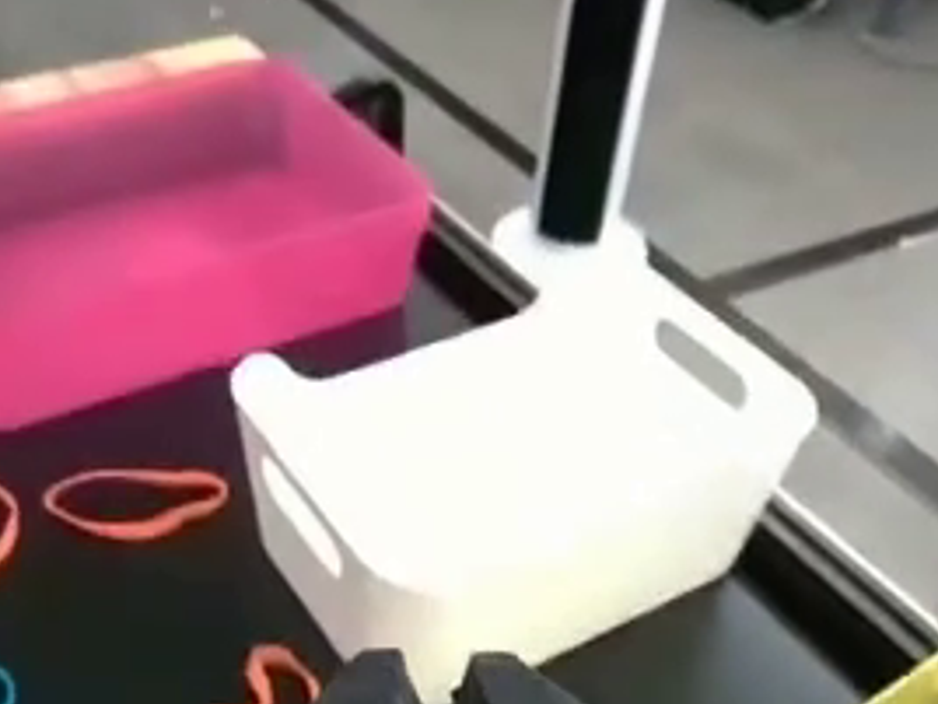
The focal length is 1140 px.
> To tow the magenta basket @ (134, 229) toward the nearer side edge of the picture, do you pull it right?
no
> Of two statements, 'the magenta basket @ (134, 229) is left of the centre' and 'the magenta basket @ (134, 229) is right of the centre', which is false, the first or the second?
the second
